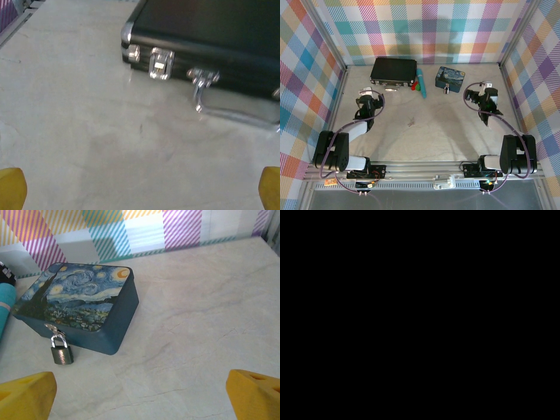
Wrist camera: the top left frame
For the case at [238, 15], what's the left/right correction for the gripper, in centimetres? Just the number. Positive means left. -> -11.9
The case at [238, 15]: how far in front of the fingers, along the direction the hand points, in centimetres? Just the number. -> 22.4
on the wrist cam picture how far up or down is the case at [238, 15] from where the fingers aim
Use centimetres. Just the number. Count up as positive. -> 3.4
